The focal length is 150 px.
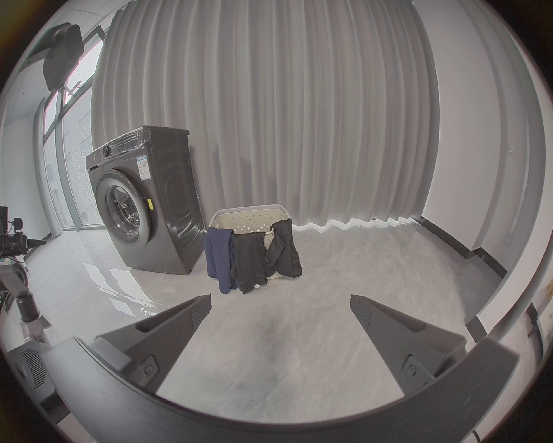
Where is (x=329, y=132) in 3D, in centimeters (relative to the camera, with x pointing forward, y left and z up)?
(95.4, -38.1, 64.4)

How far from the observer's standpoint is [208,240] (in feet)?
2.034

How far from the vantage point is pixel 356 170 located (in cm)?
108.7

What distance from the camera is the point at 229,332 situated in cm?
53.6

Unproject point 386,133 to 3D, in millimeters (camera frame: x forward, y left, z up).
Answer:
(945, -896, 721)

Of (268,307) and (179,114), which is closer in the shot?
(268,307)

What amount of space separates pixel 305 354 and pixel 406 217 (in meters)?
1.702

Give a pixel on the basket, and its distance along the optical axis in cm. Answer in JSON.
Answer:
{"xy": [248, 214], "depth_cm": 86.9}

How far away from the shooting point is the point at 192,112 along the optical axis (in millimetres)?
849

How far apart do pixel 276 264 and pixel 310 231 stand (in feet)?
2.261

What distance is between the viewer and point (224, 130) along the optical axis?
0.942m

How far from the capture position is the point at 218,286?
76.9 cm

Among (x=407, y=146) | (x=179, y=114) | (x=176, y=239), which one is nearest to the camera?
(x=176, y=239)

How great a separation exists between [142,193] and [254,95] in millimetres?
908

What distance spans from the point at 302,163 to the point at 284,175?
0.529 ft

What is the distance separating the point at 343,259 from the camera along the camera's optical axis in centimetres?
93.7

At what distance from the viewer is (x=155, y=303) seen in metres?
0.618

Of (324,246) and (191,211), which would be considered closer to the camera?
(191,211)

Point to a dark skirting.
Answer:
(455, 242)
